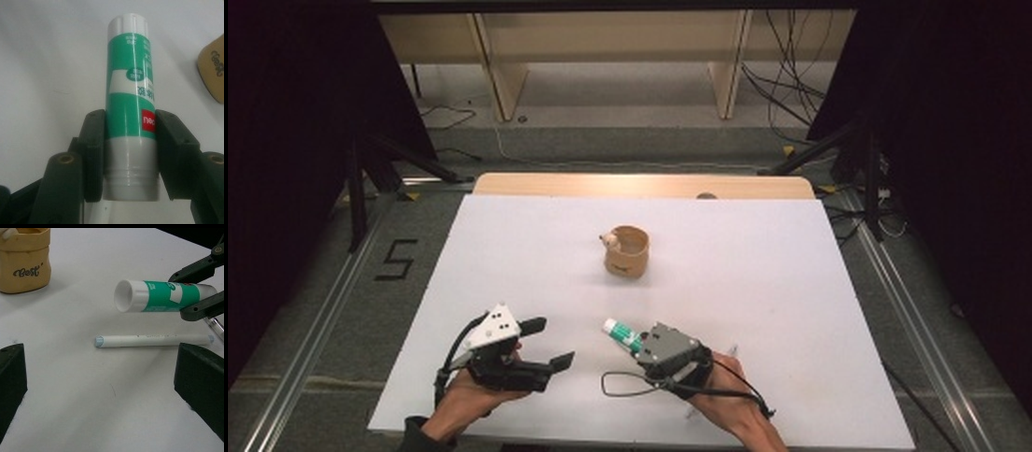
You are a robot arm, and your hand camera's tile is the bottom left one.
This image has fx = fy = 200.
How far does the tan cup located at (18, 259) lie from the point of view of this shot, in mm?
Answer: 221 millimetres
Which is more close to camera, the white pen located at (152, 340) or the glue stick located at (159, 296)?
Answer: the glue stick
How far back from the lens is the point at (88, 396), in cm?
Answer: 18.1 centimetres
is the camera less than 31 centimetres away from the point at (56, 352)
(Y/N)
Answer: Y
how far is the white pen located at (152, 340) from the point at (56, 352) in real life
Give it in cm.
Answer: 10.8 centimetres
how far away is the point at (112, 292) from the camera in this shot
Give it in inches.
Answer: 12.0 inches
